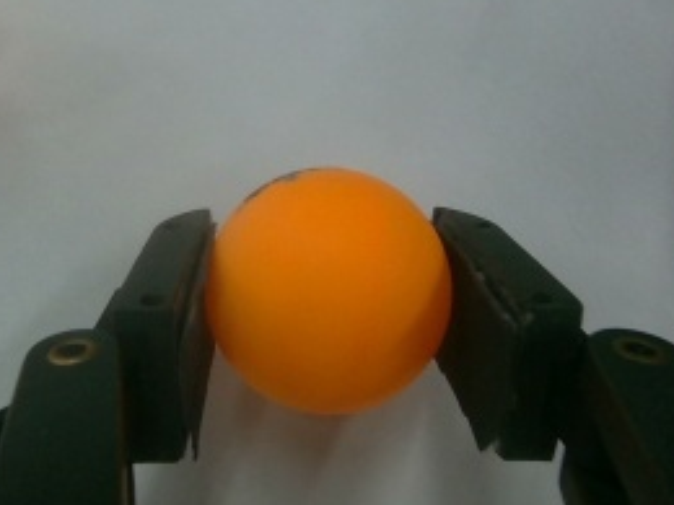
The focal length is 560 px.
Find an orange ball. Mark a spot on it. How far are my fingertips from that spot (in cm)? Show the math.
Where the fingertips would meet: at (315, 257), depth ≈ 11.4 cm
Orange ball: at (330, 268), depth ≈ 6.7 cm
Forward = object depth − fingertip depth = 6.7 − 11.4 = -4.7 cm
Right of the fingertips ≈ -0.2 cm
Down from the fingertips ≈ -0.2 cm
Straight-line distance = √(forward² + right² + down²) = √((-4.7)² + (-0.2)² + (-0.2)²) = 4.7 cm
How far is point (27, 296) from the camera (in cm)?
11.7
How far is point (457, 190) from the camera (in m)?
0.145
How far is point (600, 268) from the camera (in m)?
0.137
